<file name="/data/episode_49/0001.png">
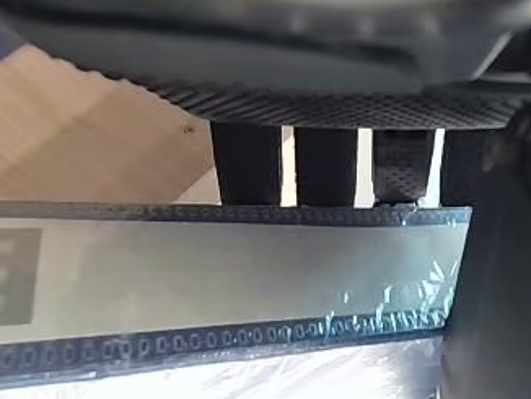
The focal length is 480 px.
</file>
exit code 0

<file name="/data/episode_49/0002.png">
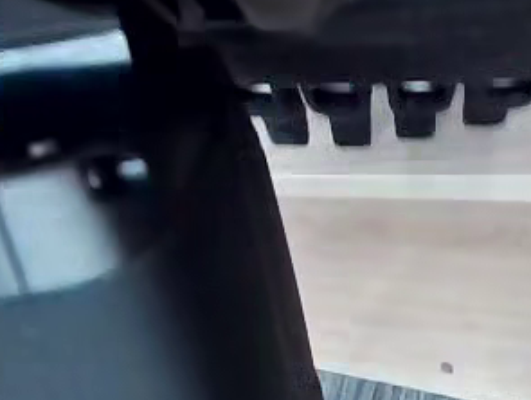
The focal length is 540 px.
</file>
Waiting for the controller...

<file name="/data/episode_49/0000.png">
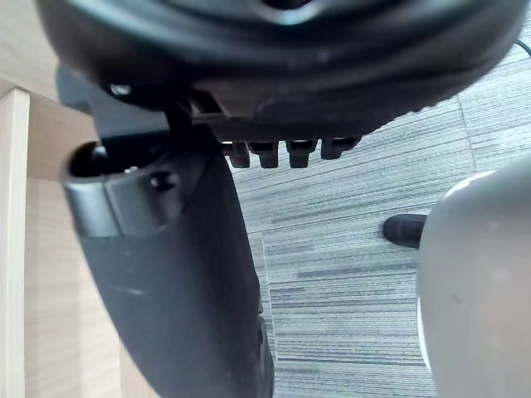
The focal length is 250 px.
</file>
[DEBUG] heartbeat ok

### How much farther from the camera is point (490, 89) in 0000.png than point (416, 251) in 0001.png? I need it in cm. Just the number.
38.9

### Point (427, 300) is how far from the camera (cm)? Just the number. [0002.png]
51.6

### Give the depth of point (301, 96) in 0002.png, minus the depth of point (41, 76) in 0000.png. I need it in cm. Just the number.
-21.9

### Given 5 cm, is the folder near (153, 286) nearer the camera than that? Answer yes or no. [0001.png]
no

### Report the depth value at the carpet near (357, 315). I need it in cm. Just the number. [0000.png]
53.9

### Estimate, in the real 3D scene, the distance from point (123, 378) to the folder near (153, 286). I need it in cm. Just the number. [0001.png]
1.9

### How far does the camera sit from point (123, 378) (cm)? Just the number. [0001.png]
7.7

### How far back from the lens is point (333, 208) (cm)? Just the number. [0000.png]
58.8

